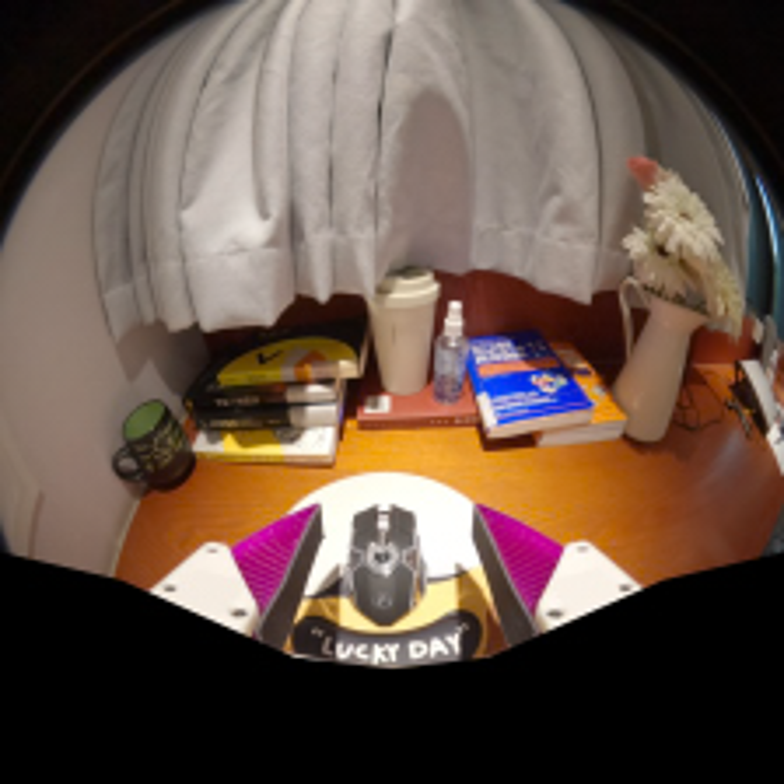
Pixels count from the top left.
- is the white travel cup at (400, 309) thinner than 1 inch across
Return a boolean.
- false
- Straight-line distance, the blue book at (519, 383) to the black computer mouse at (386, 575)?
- 11.6 inches
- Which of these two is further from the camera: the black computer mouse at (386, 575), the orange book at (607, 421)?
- the orange book
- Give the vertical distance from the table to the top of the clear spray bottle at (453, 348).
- 6.4 inches
